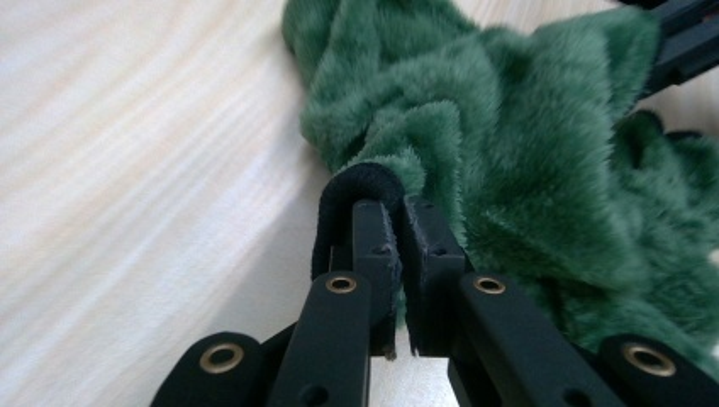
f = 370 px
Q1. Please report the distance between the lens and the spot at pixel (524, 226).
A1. Somewhere near 11.9 cm.

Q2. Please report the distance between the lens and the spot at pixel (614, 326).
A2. Somewhere near 10.9 cm.

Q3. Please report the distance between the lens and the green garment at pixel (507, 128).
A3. Somewhere near 12.1 cm.

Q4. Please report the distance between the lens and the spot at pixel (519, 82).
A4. Somewhere near 12.4 cm.

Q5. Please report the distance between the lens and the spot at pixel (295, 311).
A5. Somewhere near 13.4 cm.

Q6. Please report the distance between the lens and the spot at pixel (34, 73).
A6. Somewhere near 15.9 cm.

